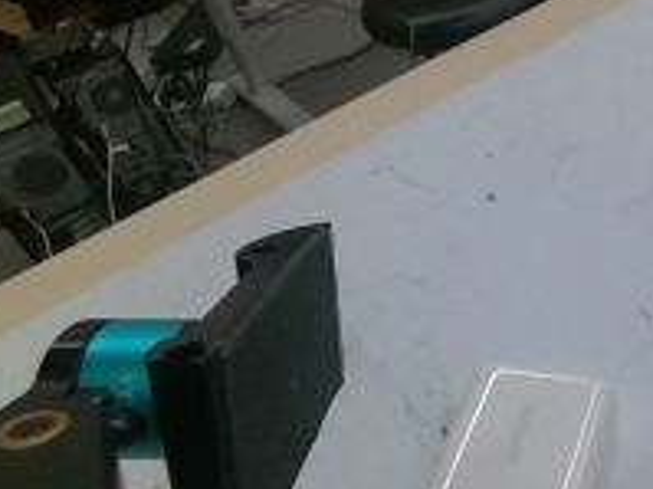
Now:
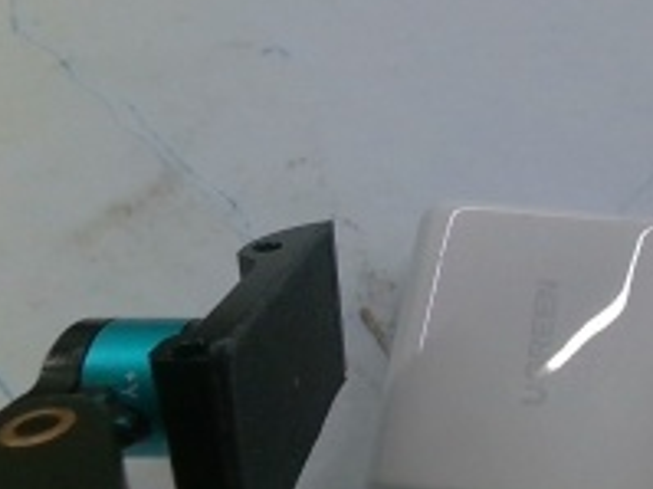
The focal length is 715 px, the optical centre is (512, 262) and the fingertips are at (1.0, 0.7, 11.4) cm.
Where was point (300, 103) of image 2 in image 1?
[428, 310]
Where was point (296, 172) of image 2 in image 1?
[420, 349]
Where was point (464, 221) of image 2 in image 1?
[500, 378]
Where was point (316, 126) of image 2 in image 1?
[435, 324]
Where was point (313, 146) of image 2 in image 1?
[431, 334]
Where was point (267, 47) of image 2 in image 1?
[414, 278]
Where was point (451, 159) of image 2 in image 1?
[507, 347]
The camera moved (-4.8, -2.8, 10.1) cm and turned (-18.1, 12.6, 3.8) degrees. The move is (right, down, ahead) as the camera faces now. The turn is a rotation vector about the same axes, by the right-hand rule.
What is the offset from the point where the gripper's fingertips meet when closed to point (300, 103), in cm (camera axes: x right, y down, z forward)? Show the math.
Same point in image 1: (428, 310)
Lens distortion: small
With the camera's turn undone = (428, 310) rotated by (18.1, -12.6, -3.8) degrees = (251, 88)
Parallax in x = 251 - 300 = -49 px
Pixels from centre = 251 - 512 = -261 px
Depth = (focal length * move right - pixels from centre * move ahead) / parallax = (715 * (-4.8) - (-261) * 10.1) / (-49) = (-3432 - (-2636.1)) / (-49) = -795.9 / (-49) = 16.2 cm
Right of the camera = (x - centre x) * depth / focal length = (300 - 512) * 16.2 / 715 = -4.8 cm
Down from the camera = (y - centre y) * depth / focal length = (103 - 262) * 16.2 / 715 = -3.6 cm
Offset = (right, down, depth) - fingertips = (-4.8, -3.6, 16.2) - (1.0, 0.7, 11.4) = (-5.8, -4.3, 4.8) cm
Would the fingertips close on that exact spot? no
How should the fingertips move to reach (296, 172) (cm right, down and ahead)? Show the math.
Same point in image 1: (420, 349)
Lens distortion: small
With the camera's turn undone = (420, 349) rotated by (18.1, -12.6, -3.8) degrees = (248, 131)
Parallax in x = 248 - 296 = -48 px
Pixels from centre = 248 - 512 = -264 px
Depth = (focal length * move right - pixels from centre * move ahead) / parallax = (715 * (-4.8) - (-264) * 10.1) / (-48) = (-3432 - (-2666.4)) / (-48) = -765.6 / (-48) = 16.0 cm
Right of the camera = (x - centre x) * depth / focal length = (296 - 512) * 16.0 / 715 = -4.8 cm
Down from the camera = (y - centre y) * depth / focal length = (172 - 262) * 16.0 / 715 = -2.0 cm
Offset = (right, down, depth) - fingertips = (-4.8, -2.0, 16.0) - (1.0, 0.7, 11.4) = (-5.8, -2.7, 4.6) cm
Would the fingertips close on that exact spot? no
